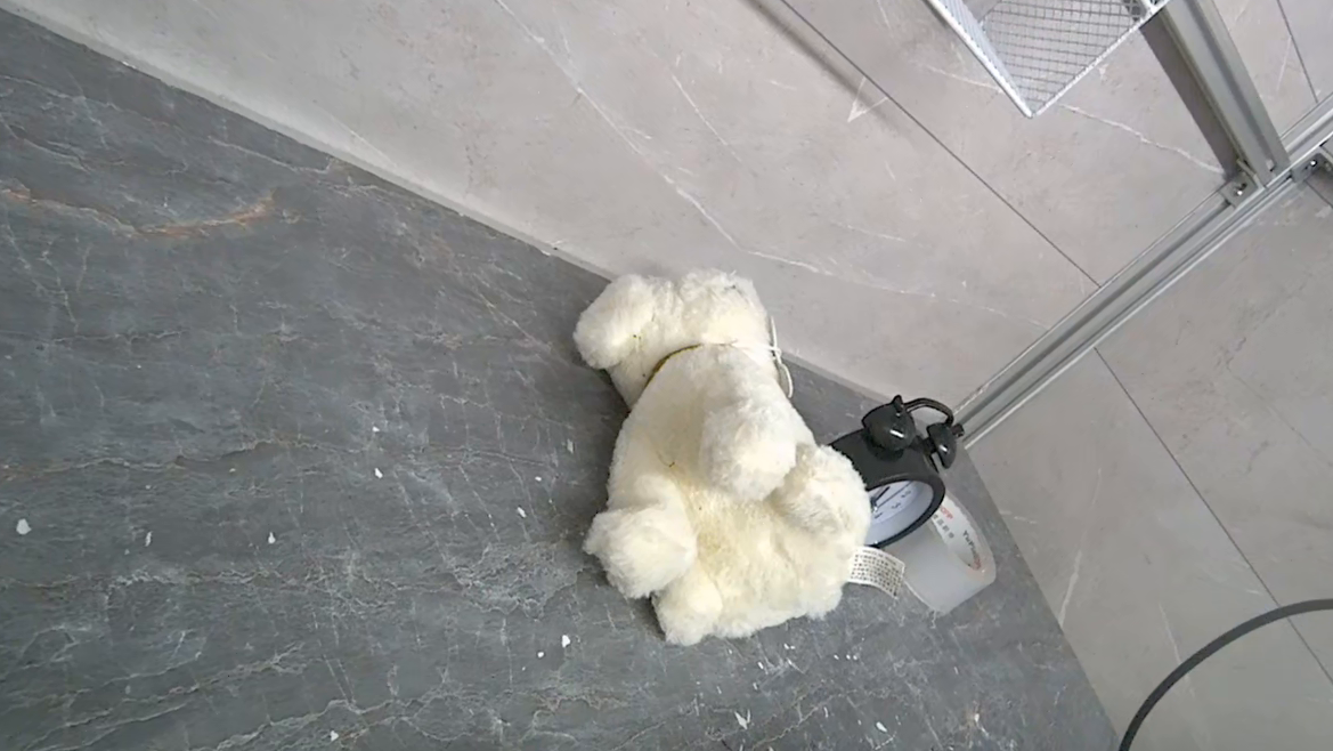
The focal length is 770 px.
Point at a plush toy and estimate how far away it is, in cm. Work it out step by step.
Position in the image: (734, 521)
Opposite edges: (714, 272), (732, 635)
Size in pixels = sqrt((732 - 714)^2 + (635 - 272)^2) = 363 px
Real size ≈ 21.3 cm
Distance = focal length * real size / size in pixels = 770 * 21.3 / 363 = 45.2 cm
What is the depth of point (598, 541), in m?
0.38
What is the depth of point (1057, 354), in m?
0.93
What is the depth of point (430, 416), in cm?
40.2
